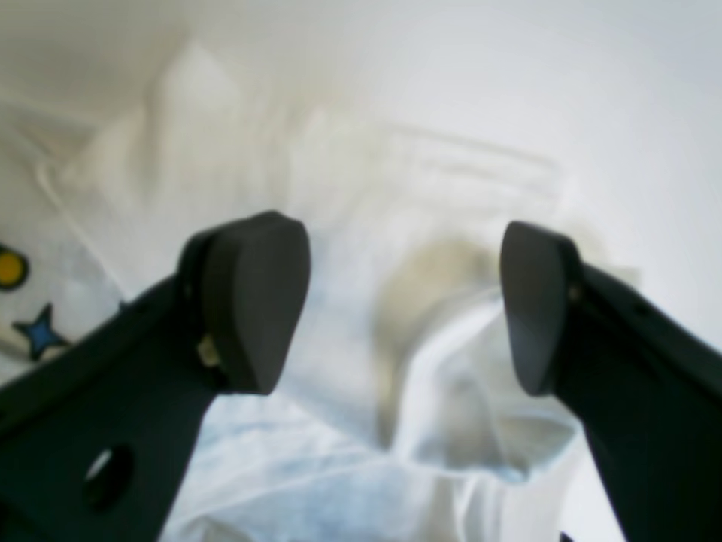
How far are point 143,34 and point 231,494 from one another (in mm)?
199

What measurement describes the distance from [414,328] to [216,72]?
13.5 cm

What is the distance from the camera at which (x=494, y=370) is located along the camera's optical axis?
168 mm

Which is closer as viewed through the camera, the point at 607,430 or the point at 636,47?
the point at 607,430

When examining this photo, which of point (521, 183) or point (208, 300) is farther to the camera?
point (521, 183)

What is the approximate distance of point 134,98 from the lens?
0.599 ft

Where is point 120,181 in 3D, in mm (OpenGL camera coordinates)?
(-99, 37, -180)

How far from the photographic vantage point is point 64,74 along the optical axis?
0.610 feet

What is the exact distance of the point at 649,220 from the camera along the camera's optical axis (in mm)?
164

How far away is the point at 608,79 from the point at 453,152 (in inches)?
2.80

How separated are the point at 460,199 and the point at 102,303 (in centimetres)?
16.0

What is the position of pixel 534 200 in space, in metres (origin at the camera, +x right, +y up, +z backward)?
(0.073, 0.030, -0.168)

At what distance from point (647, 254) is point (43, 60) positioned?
0.891 ft

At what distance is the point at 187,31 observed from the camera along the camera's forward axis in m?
0.180

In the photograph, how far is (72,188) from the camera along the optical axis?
0.180m

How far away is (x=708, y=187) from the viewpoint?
0.528 ft

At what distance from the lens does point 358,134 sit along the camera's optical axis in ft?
0.565

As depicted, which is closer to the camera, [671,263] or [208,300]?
[208,300]

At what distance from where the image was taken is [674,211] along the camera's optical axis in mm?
163

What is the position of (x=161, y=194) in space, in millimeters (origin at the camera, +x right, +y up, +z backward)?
(-83, 32, -179)

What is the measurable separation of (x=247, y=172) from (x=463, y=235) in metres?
0.094
